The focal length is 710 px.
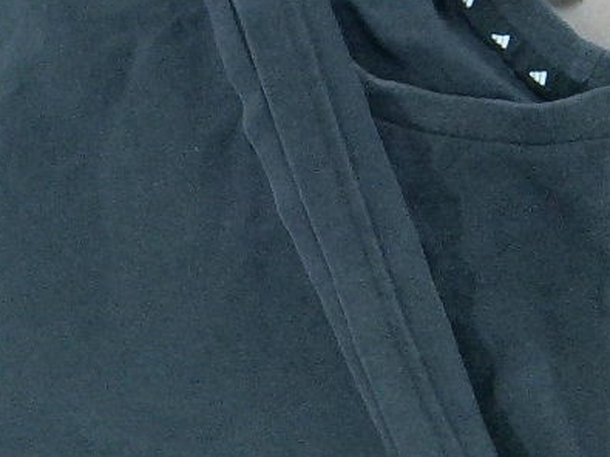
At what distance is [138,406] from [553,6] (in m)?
0.22

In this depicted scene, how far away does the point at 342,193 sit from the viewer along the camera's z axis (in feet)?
0.85

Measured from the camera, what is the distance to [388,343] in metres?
0.25

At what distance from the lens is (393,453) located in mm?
259

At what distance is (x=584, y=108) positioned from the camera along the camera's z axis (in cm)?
24.2

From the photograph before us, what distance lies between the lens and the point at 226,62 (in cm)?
27.5

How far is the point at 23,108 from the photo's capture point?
298 millimetres

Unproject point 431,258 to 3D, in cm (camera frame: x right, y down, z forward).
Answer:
(4.5, 1.1, 25.8)

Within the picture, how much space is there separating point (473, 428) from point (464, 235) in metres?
0.07

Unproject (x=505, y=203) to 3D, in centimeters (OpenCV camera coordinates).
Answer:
(7.0, -0.9, 25.3)

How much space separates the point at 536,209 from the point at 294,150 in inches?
3.46

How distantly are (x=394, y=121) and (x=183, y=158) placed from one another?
0.09 metres

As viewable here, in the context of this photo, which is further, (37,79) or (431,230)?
(37,79)

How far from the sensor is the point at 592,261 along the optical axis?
0.807 ft

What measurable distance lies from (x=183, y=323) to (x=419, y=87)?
0.13 m

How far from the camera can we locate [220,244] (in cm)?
28.0

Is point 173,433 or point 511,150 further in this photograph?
point 173,433

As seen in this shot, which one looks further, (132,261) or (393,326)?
(132,261)

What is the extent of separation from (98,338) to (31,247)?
0.05m

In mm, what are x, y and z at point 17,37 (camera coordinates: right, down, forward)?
(-123, -81, 300)

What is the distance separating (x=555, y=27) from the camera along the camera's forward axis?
0.25m
